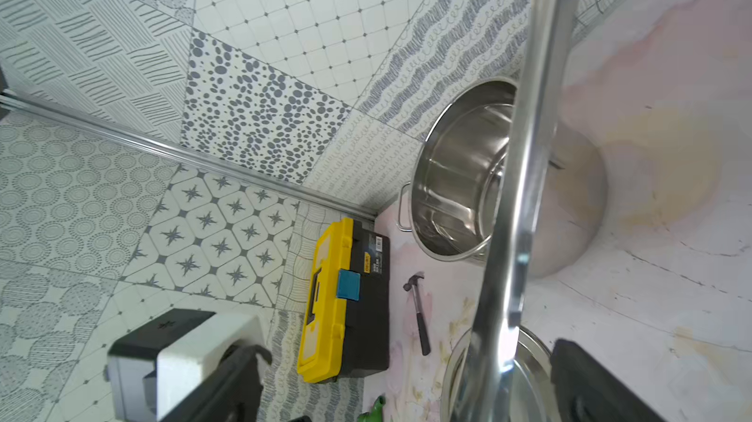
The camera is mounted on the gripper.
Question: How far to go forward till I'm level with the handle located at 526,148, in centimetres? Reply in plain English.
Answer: Projected onto the approach axis, the distance from the fingertips to the handle located at 526,148 comes to 1.6 cm.

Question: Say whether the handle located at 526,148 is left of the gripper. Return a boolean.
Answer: False

